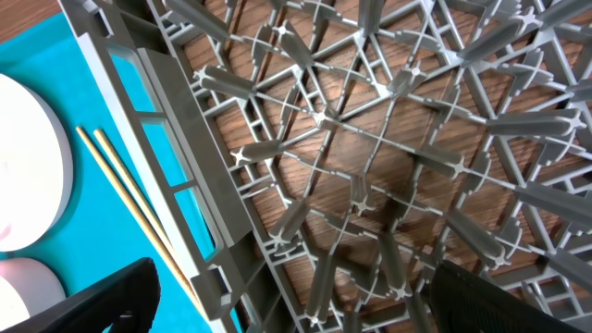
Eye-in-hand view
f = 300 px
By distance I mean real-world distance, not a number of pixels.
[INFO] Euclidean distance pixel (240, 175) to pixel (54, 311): 20cm
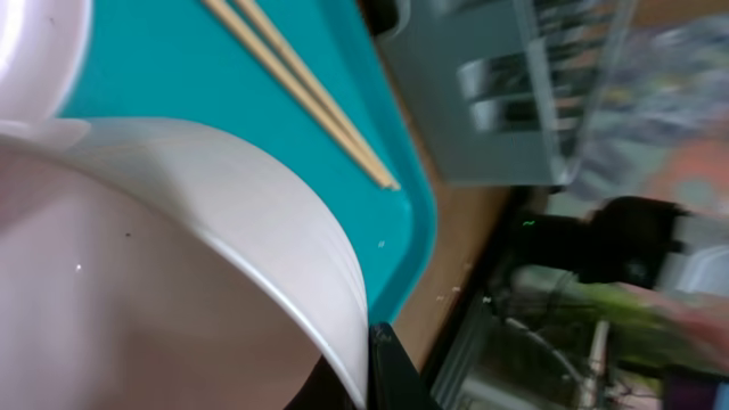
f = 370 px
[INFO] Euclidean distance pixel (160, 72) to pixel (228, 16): 4cm
